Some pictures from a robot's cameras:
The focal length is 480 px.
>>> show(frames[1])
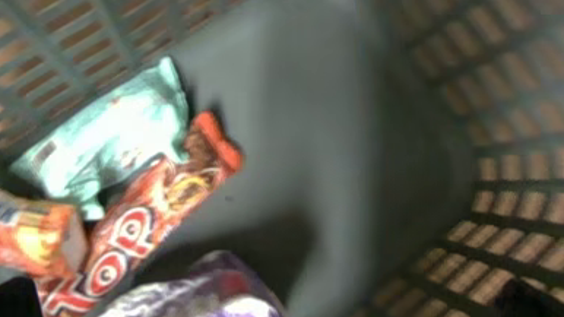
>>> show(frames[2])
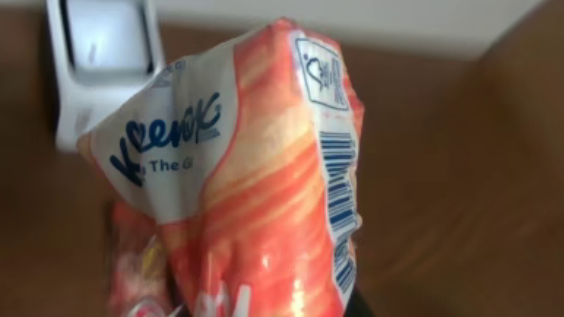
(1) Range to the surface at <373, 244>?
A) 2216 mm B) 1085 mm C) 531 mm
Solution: C) 531 mm
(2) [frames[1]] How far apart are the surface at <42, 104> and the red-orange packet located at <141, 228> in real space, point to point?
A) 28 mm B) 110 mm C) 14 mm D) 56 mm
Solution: B) 110 mm
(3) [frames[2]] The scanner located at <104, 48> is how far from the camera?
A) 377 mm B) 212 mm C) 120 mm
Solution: A) 377 mm
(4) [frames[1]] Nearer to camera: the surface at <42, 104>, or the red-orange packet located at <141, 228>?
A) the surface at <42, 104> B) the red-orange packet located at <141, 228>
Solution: A) the surface at <42, 104>
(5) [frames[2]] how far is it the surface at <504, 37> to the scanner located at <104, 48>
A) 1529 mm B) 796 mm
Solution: B) 796 mm
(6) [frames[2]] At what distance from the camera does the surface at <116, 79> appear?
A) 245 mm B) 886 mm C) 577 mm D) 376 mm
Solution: D) 376 mm
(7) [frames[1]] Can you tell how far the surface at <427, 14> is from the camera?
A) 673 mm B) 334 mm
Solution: B) 334 mm
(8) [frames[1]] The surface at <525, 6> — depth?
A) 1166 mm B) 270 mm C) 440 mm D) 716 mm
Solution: B) 270 mm
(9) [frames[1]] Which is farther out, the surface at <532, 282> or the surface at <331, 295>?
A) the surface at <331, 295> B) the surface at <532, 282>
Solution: A) the surface at <331, 295>
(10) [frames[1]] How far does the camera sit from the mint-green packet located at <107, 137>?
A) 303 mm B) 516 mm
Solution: A) 303 mm
